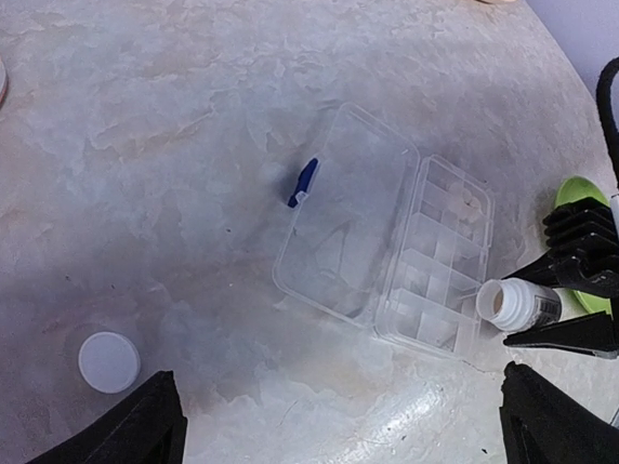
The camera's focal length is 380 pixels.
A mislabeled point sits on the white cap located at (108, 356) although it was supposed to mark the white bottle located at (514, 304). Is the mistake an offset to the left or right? left
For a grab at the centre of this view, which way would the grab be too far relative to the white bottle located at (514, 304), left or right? left
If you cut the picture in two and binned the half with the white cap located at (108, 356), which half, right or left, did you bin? left
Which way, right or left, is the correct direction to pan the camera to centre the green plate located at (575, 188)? right
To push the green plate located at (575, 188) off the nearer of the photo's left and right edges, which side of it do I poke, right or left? left
